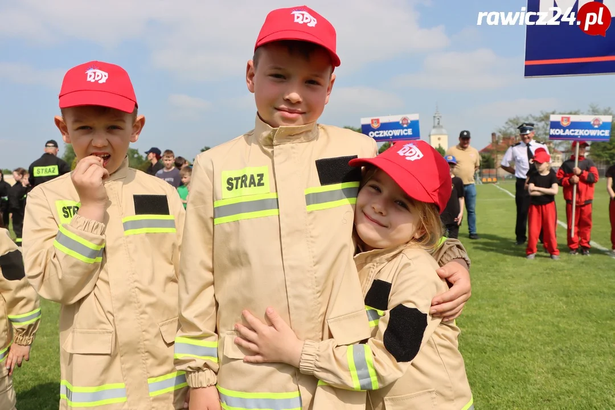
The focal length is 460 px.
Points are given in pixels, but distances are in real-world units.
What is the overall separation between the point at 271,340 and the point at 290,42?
103 centimetres

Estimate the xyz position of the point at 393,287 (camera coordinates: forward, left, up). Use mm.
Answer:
(1630, -304, -290)

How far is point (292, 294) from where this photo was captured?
1547 mm

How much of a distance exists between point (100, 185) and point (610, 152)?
207 ft

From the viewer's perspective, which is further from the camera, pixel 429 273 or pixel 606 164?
pixel 606 164

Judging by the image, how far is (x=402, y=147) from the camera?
181 cm

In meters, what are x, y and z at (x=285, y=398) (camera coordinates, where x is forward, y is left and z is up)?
(1.54, 0.07, -0.65)

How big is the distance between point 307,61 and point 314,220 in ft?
1.87

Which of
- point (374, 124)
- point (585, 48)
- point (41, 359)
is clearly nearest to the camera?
point (585, 48)

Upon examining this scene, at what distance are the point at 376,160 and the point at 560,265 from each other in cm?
771

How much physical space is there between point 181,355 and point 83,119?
1.10 meters

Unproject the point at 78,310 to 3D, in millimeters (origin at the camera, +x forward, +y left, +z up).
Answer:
(1871, 925, -427)

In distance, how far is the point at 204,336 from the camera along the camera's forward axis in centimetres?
165

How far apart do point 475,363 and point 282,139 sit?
3.44 metres

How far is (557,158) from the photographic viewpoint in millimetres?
67125

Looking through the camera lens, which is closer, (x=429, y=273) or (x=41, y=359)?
(x=429, y=273)

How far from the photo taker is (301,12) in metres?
1.66

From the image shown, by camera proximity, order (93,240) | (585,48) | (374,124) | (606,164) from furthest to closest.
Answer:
(606,164) → (374,124) → (585,48) → (93,240)

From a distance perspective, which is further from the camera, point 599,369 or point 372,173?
point 599,369

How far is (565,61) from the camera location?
11.5 feet

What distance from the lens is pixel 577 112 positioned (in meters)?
58.7

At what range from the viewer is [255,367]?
1.56 m

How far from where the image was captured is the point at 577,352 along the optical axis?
4402 millimetres
